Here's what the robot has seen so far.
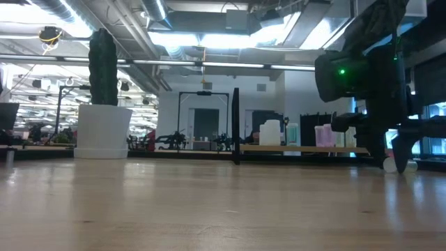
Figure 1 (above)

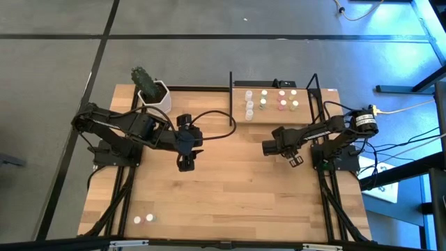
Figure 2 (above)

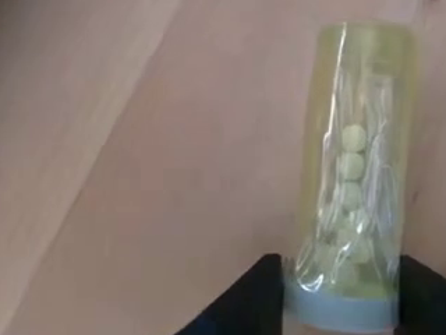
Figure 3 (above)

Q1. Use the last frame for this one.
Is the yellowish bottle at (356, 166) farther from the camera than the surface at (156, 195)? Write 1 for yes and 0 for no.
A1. 0

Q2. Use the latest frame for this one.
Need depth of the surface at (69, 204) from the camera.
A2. roughly 13.1 centimetres

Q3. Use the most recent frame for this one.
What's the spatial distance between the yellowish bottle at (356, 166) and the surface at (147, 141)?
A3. roughly 5.8 centimetres

